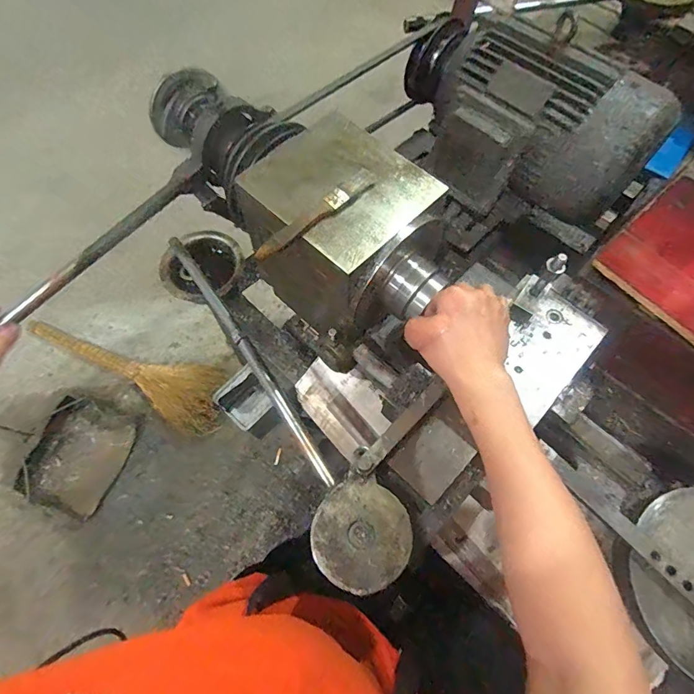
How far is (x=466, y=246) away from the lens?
673mm

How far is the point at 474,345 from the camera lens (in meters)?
0.368

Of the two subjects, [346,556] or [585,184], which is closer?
[346,556]

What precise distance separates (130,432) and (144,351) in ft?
0.975

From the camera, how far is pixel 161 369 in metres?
1.406

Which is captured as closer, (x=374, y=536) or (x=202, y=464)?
(x=374, y=536)

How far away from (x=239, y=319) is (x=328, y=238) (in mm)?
346

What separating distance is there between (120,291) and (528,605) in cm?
169.3

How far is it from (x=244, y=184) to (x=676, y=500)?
0.584m

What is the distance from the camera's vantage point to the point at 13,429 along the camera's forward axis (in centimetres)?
128.8

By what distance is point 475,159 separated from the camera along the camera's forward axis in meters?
0.597

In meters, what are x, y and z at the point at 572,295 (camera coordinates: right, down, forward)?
(0.286, -0.066, 0.535)

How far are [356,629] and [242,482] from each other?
34.81 inches

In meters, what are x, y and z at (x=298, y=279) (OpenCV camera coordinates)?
(-0.080, -0.112, 0.698)

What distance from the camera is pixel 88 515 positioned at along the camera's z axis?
125.8 centimetres

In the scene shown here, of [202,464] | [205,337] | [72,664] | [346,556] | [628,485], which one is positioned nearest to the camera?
[72,664]

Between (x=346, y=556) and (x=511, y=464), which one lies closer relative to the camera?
(x=511, y=464)

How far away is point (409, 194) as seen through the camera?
1.450ft

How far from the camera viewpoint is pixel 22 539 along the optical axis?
1227 millimetres

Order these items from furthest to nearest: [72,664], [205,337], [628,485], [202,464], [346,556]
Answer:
[205,337] > [202,464] > [628,485] > [346,556] > [72,664]

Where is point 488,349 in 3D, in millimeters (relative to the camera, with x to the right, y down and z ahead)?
(124, 2, 369)

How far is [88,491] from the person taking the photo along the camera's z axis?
1281 mm

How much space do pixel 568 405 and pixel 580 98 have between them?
1.291ft
